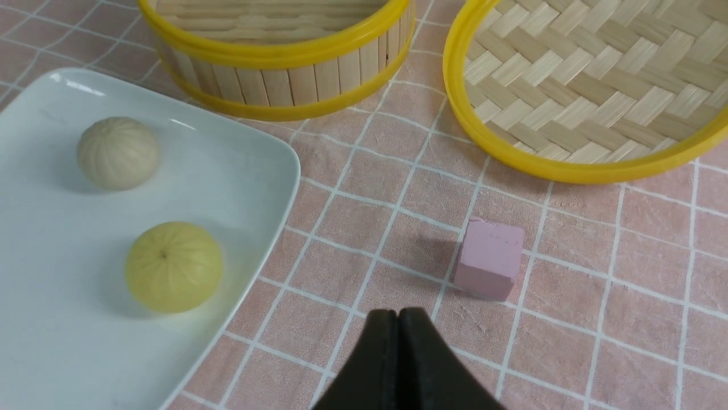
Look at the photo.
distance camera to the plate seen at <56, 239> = 35 centimetres.
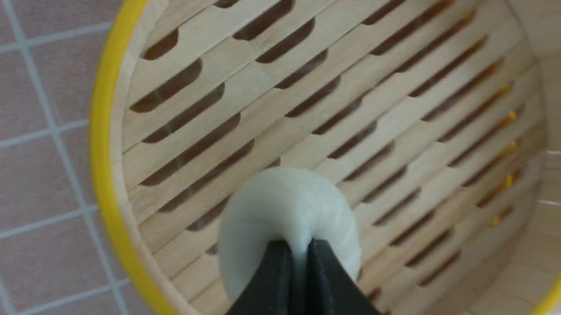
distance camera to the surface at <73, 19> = 18 centimetres.
